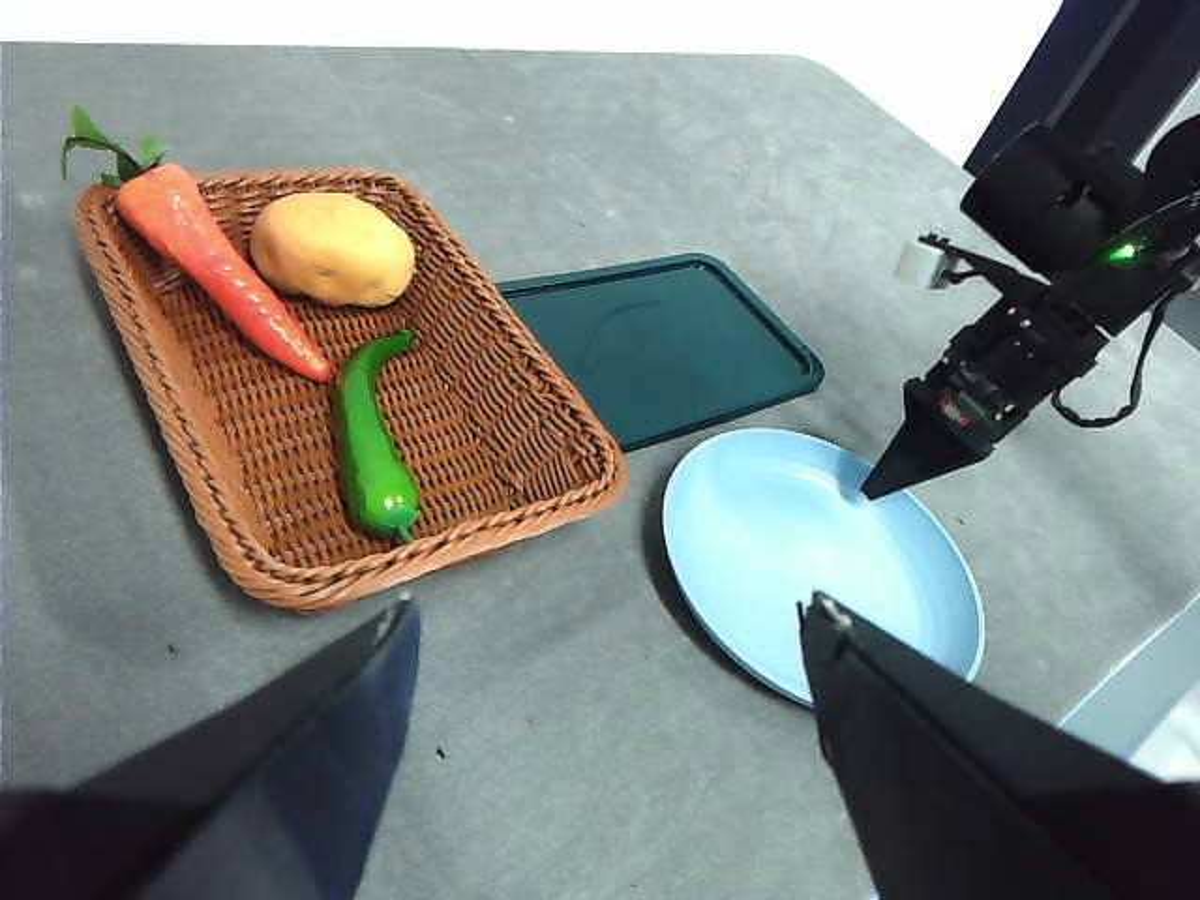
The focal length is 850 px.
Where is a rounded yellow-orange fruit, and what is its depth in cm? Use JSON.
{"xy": [334, 246], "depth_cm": 48.5}
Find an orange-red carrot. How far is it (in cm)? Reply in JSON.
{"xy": [216, 269], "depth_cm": 45.2}
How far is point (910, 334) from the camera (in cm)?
74.6
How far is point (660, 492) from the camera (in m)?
0.53
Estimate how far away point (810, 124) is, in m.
1.00
